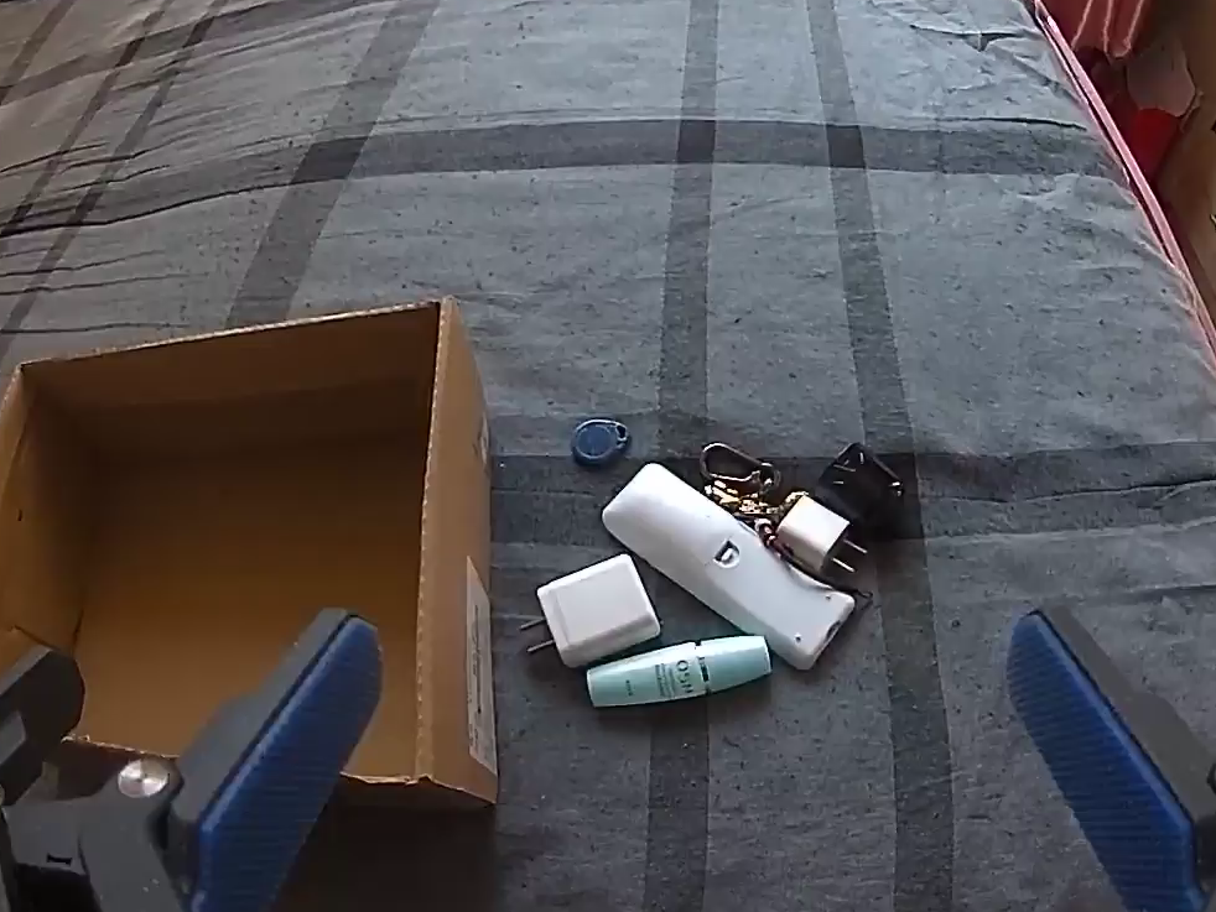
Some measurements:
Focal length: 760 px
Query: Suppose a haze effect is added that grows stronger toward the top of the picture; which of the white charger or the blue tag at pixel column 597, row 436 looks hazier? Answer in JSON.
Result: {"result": "the blue tag"}
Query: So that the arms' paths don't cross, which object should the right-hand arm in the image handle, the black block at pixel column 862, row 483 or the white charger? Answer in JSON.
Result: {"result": "the black block"}
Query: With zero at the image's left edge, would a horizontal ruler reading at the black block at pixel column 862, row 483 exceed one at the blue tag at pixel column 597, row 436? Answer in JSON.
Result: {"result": "yes"}
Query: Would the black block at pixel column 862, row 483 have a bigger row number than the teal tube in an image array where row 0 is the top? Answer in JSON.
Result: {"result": "no"}
